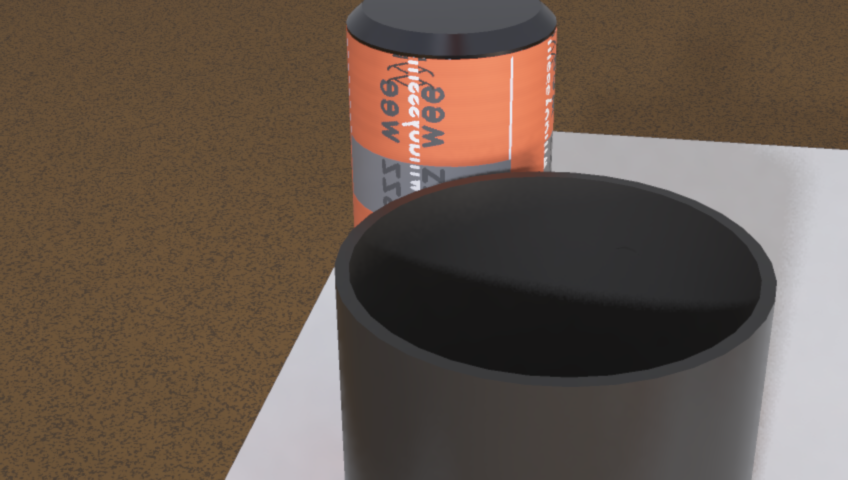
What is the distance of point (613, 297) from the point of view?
0.319 m

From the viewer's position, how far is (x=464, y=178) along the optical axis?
12.14 inches

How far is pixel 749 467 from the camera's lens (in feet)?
0.888

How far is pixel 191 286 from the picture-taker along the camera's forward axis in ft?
3.595

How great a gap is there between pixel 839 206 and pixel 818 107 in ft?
3.117

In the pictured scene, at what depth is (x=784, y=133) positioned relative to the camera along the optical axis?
136.6 centimetres

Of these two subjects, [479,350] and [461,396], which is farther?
[479,350]

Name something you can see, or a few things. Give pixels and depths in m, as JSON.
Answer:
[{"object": "mug", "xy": [551, 314], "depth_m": 0.326}]

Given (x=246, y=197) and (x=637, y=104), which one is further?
(x=637, y=104)

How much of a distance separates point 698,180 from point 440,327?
257 mm

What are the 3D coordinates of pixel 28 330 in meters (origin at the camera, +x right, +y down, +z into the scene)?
(-0.314, 0.072, 1.037)

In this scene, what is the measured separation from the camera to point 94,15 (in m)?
1.739

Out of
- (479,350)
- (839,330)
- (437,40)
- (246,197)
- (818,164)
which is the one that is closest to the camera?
(437,40)

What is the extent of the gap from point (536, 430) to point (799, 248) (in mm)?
286

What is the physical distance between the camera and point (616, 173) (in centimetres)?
55.5

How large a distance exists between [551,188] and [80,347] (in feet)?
2.525

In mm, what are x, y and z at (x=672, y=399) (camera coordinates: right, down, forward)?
(45, 29, 238)

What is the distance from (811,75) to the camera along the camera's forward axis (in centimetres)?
151.4
